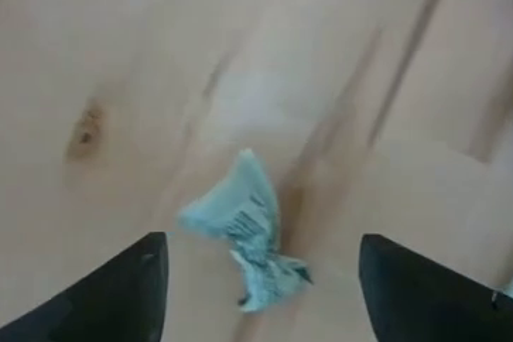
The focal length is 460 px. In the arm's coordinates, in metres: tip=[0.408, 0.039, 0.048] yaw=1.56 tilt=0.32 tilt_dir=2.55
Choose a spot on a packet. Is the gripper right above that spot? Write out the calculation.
Packet: at (249, 229)
Where the gripper would land: (238, 226)
Error right in the image: about 0.004 m
Error up in the image: about -0.001 m
Image right, in the arm's axes = (cos(yaw), sin(yaw)) = (cos(1.56), sin(1.56)) = (0.011, 1.000)
Image up, in the arm's axes = (-sin(yaw), cos(yaw)) = (-1.000, 0.011)
Move = error right * image right + error up * image up = 0.004 * (0.011, 1.000) + (-0.001) * (-1.000, 0.011) = (0.001, 0.004) m
Goal = tip + move = (0.408, 0.039) + (0.001, 0.004) = (0.409, 0.043) m
Length of the move = sqrt(0.001^2 + 0.004^2) = 0.004 m
Lined up (within 0.02 m)? 0.004 < 0.02, so yes
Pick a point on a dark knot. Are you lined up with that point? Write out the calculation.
Dark knot: at (86, 132)
Where the gripper would land: (238, 226)
Error right in the image: about -0.044 m
Error up in the image: about 0.030 m
Image right, in the arm's axes = (cos(yaw), sin(yaw)) = (cos(1.56), sin(1.56)) = (0.011, 1.000)
Image up, in the arm's axes = (-sin(yaw), cos(yaw)) = (-1.000, 0.011)
Move = error right * image right + error up * image up = -0.044 * (0.011, 1.000) + 0.030 * (-1.000, 0.011) = (-0.030, -0.044) m
Goal = tip + move = (0.408, 0.039) + (-0.030, -0.044) = (0.378, -0.005) m
Length of the move = sqrt((-0.030)^2 + (-0.044)^2) = 0.053 m
Lined up (within 0.02 m)? 0.053 >= 0.02, so no
